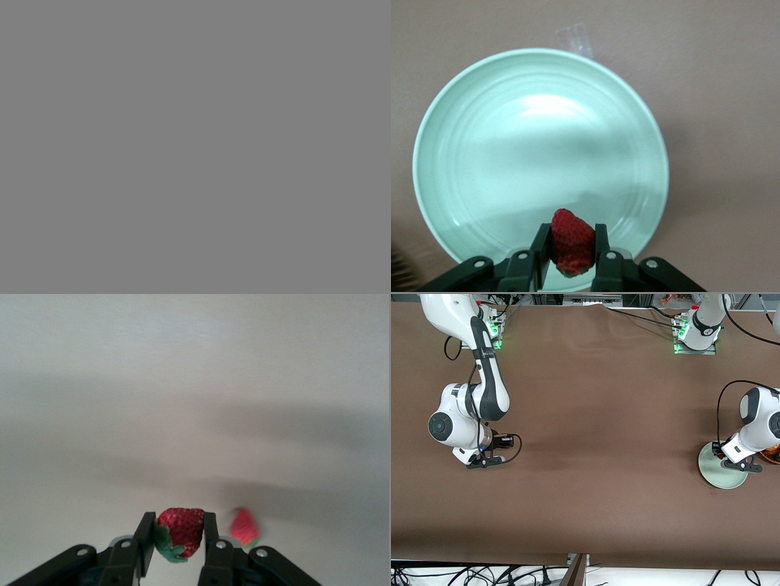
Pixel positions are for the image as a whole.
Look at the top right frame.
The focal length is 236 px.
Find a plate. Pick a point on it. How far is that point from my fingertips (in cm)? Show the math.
Where the fingertips would meet: pixel (572, 237), depth ≈ 16.4 cm
Plate: pixel (470, 153), depth ≈ 19.9 cm
Ahead = object depth - fingertip depth = 19.9 - 16.4 = 3.5 cm
Right of the fingertips ≈ -8.8 cm
Down from the fingertips ≈ -5.9 cm
Distance = √(ahead² + right² + down²) = √(3.5² + (-8.8)² + (-5.9)²) = 11.2 cm
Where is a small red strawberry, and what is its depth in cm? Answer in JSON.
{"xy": [571, 241], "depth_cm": 13.9}
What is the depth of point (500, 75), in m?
0.180
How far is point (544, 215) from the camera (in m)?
0.208
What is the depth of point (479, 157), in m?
0.200
